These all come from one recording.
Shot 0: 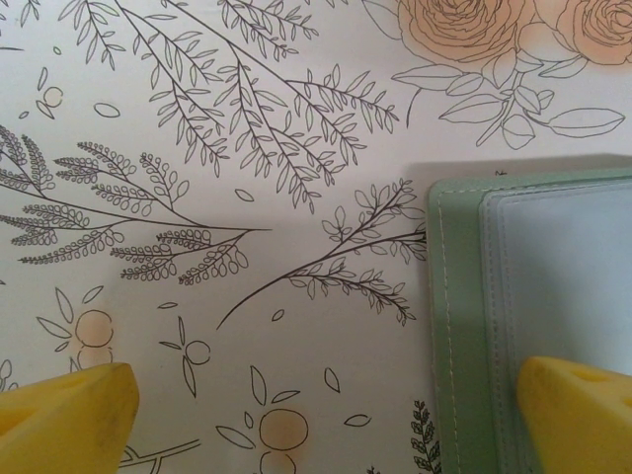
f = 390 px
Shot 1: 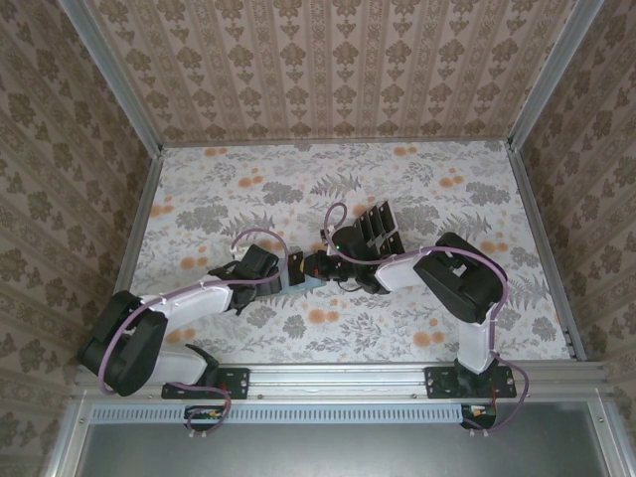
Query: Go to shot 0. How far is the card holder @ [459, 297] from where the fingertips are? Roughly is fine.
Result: about 4 cm
